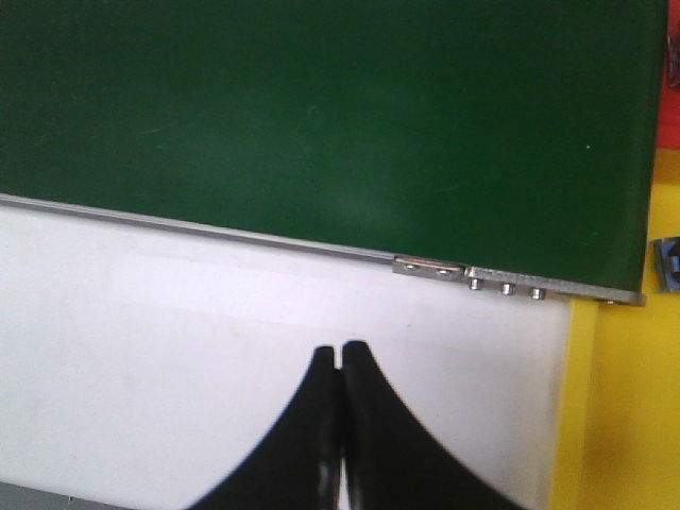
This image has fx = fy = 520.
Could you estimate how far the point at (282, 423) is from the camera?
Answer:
82 mm
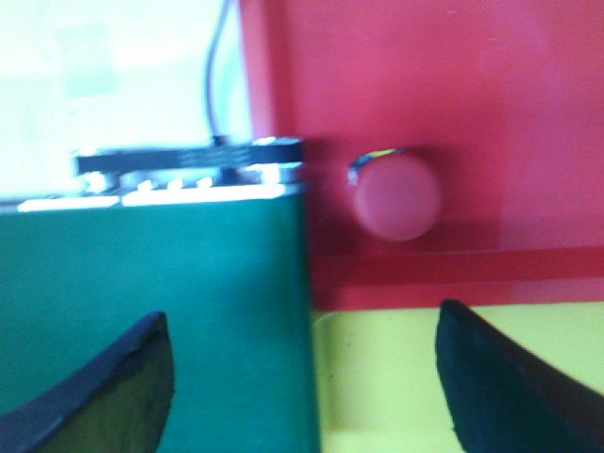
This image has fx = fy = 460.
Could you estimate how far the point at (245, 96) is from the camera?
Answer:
265 mm
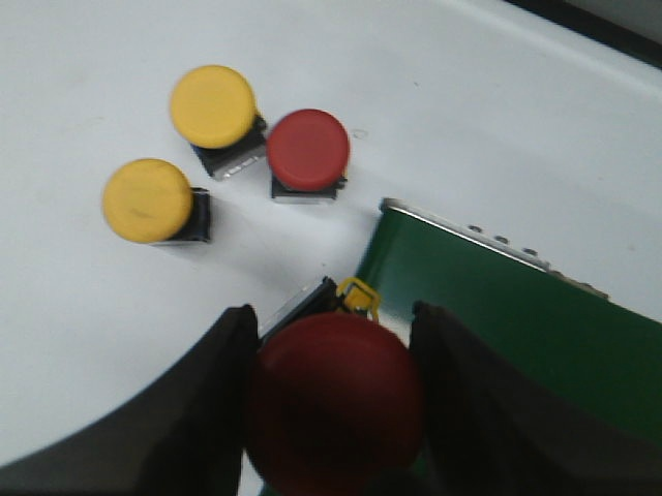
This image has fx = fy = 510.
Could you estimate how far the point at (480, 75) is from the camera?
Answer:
319 mm
